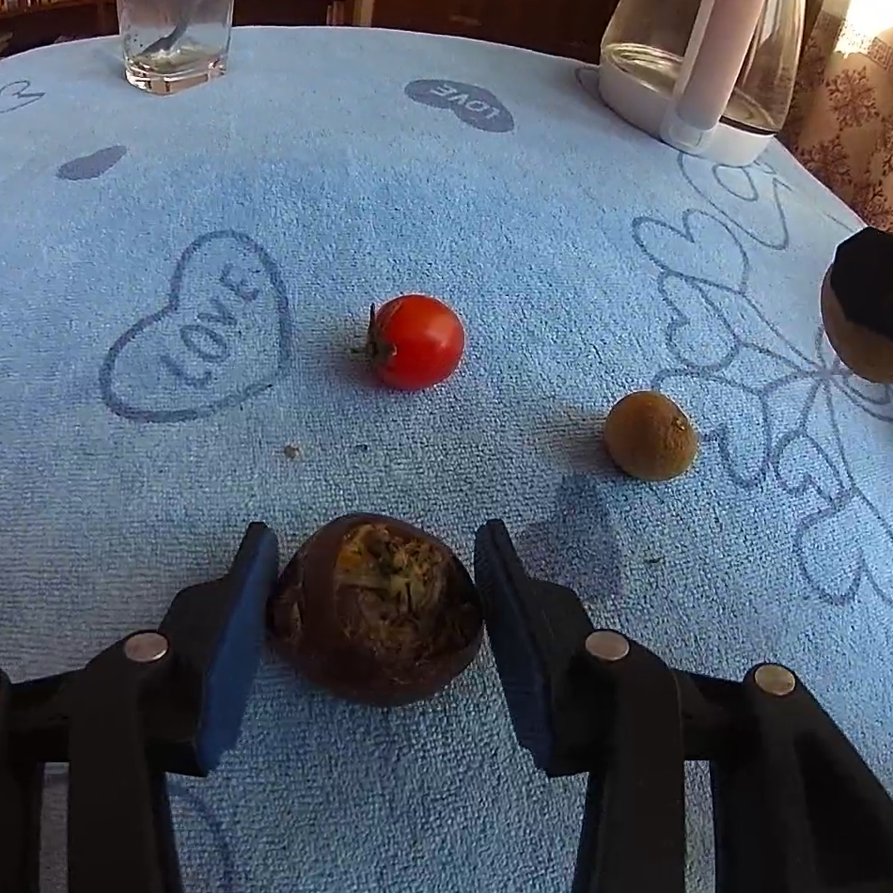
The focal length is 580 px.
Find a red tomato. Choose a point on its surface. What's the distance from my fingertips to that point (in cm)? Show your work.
Where the fingertips would meet: at (375, 537), depth ≈ 13.1 cm
Red tomato: at (415, 342), depth ≈ 15.6 cm
Ahead = object depth − fingertip depth = 15.6 − 13.1 = 2.5 cm
Right of the fingertips ≈ 1.1 cm
Down from the fingertips ≈ -4.7 cm
Total distance = √(ahead² + right² + down²) = √(2.5² + 1.1² + (-4.7)²) = 5.4 cm
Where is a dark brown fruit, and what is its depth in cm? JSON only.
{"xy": [373, 610], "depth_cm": 9.8}
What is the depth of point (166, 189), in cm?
21.9
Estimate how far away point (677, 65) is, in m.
0.357
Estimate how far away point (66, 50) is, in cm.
34.3
